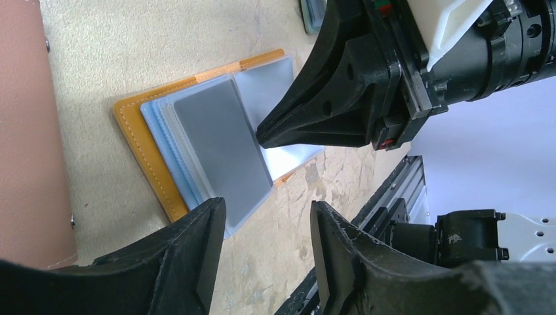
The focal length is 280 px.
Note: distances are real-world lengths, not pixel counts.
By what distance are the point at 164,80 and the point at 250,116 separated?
0.066 metres

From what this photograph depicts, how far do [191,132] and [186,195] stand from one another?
0.036 m

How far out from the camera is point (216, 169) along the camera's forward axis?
0.176m

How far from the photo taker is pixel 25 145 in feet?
0.330

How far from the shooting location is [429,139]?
0.637m

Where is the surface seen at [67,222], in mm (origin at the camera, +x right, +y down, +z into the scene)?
(-86, 26, 113)

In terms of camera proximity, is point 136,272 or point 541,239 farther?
point 541,239

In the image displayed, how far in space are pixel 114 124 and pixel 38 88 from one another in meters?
0.039

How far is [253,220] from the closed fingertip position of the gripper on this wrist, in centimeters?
7.7

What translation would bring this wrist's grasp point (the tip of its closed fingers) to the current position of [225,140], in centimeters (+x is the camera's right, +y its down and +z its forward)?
(-2.9, -3.6, 3.5)

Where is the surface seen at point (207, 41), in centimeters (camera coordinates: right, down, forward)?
(-5.1, -8.1, 19.3)

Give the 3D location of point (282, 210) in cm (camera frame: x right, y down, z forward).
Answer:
(0.1, 4.5, 24.8)

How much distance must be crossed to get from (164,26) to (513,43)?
7.25 inches

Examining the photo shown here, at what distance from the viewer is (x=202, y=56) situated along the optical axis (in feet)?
0.621

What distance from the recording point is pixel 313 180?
292mm

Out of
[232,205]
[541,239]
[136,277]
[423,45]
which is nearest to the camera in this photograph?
[136,277]

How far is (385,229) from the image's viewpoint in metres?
0.424

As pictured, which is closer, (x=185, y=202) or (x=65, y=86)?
(x=65, y=86)

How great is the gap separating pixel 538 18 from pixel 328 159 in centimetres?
21.2

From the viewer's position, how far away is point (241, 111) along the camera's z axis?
0.197 metres

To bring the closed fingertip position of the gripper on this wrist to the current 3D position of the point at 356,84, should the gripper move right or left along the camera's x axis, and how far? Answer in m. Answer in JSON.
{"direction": "right", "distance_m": 0.040}

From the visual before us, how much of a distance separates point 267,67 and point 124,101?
110 millimetres

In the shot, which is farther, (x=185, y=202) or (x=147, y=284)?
(x=185, y=202)

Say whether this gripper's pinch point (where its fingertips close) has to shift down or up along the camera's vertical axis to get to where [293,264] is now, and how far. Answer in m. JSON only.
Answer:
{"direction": "down", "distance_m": 0.071}

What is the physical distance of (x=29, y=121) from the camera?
0.335ft

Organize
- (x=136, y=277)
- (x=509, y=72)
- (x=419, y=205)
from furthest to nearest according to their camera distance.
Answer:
(x=419, y=205) → (x=509, y=72) → (x=136, y=277)

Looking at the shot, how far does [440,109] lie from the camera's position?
0.382 feet
